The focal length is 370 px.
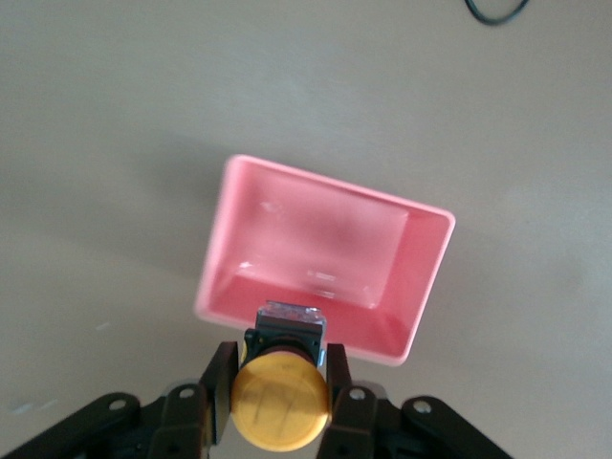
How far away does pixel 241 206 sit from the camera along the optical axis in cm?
28.2

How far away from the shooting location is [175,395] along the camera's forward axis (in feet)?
0.38

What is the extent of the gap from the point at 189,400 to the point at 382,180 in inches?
8.72

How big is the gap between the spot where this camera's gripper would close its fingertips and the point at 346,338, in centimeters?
10.5

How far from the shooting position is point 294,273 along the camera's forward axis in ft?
1.00

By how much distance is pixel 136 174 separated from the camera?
0.29m

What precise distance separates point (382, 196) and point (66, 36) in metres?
0.26

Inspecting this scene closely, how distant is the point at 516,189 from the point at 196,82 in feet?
0.86

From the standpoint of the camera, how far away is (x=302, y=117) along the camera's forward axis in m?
0.28

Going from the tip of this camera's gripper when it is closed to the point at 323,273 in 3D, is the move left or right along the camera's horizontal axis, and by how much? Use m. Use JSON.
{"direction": "right", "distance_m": 0.023}

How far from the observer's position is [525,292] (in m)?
0.31

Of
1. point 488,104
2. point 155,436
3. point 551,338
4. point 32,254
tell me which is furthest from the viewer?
point 551,338

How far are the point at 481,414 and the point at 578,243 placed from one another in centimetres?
17.3

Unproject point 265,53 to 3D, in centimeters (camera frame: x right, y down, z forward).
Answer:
(-3.2, -13.1, 27.1)

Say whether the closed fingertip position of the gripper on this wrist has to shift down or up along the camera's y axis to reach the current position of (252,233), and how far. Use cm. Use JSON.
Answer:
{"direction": "up", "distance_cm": 5.8}

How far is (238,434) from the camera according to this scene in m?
0.34

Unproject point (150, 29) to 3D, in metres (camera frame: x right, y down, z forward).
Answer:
(-0.115, -0.147, 0.267)

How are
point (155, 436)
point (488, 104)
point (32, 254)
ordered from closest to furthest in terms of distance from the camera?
point (155, 436) < point (488, 104) < point (32, 254)

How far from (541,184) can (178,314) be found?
31.6cm

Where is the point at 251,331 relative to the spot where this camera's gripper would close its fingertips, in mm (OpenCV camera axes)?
(-17, -12, 13)

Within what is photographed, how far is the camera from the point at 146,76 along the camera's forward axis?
0.27 meters

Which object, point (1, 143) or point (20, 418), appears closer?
point (1, 143)

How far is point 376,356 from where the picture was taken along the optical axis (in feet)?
0.82

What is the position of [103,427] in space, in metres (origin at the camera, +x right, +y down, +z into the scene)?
(-0.056, 0.054, 0.100)

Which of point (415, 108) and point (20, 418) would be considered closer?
point (415, 108)

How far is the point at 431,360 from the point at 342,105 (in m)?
0.23

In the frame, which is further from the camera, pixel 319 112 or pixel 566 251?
pixel 566 251
